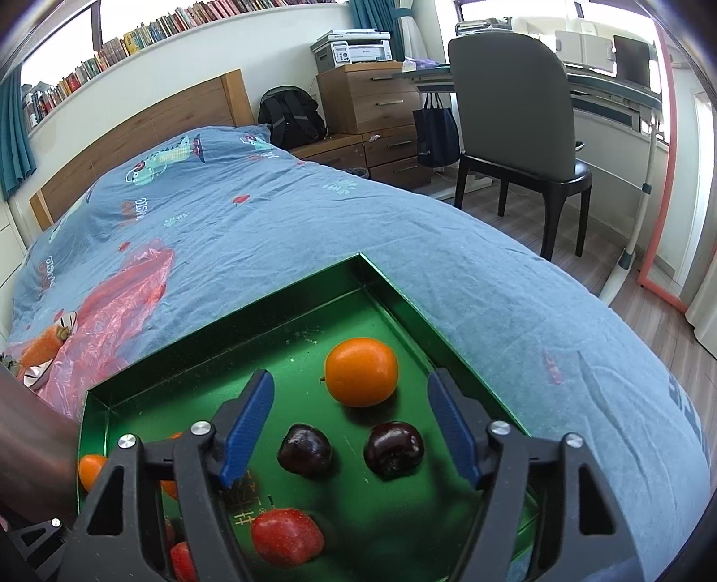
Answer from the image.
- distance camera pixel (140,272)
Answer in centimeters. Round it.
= 36
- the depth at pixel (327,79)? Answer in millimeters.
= 1228
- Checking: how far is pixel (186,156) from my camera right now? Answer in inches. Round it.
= 35
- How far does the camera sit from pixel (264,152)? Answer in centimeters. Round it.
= 100
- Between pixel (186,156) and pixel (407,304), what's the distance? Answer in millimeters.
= 1176
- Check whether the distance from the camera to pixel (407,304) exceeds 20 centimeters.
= No.
